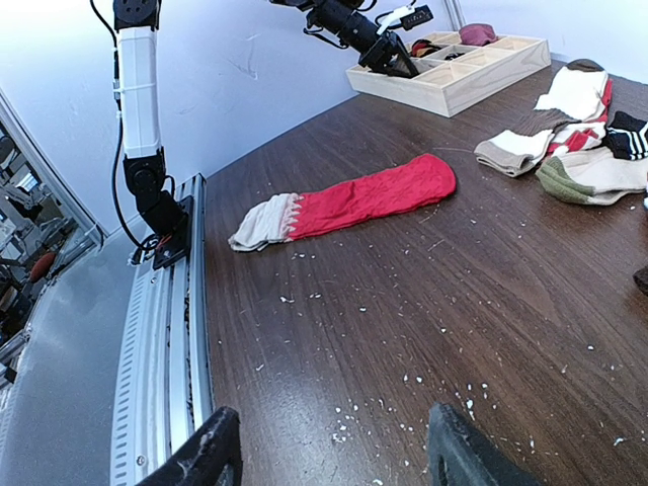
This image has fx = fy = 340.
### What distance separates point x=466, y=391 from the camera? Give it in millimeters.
196 millimeters

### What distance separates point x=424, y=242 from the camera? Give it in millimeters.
308 millimeters

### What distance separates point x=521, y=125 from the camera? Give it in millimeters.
369 millimeters

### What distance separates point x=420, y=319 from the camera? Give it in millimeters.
253 millimeters

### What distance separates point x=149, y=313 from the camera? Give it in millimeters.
404 millimeters

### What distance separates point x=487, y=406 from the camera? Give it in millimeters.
182 millimeters

